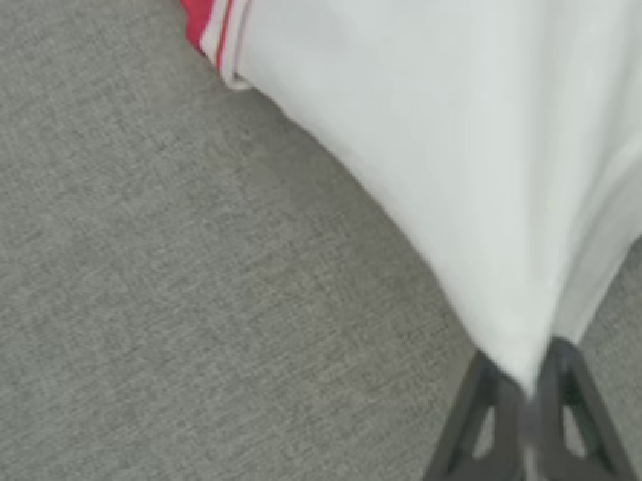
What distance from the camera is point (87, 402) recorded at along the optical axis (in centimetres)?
18.7

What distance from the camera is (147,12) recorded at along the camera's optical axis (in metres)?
0.217

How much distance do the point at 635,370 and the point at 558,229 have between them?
0.202 ft

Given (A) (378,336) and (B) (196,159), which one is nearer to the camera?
(A) (378,336)

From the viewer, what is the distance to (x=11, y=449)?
0.189m

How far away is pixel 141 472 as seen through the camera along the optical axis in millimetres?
179

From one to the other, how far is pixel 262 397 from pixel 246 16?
0.267 feet

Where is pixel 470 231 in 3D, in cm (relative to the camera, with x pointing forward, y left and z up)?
(11.2, -2.2, 0.2)

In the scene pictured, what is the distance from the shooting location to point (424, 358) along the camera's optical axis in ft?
0.552

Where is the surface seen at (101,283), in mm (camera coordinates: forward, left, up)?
(195, 49, -11)

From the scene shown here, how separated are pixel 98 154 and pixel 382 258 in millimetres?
76

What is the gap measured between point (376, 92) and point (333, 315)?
0.198ft

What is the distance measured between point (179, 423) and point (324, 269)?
4.7cm

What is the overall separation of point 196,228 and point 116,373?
3.8 centimetres

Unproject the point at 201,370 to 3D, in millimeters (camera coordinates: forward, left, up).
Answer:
(182, 26, -30)

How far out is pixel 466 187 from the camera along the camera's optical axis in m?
0.116

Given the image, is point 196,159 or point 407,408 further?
point 196,159

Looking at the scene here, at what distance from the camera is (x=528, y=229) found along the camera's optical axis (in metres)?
0.110

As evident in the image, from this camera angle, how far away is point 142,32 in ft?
0.707

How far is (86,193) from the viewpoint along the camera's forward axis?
204 millimetres
